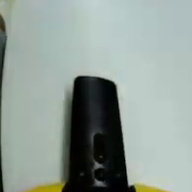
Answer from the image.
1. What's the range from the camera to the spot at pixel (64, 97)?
It's about 7 inches away.
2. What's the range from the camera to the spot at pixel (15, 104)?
It's about 7 inches away.
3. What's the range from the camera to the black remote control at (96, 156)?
It's about 5 inches away.
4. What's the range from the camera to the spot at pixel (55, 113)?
It's about 6 inches away.
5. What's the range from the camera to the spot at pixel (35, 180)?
It's about 5 inches away.
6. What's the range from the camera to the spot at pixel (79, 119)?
It's about 5 inches away.
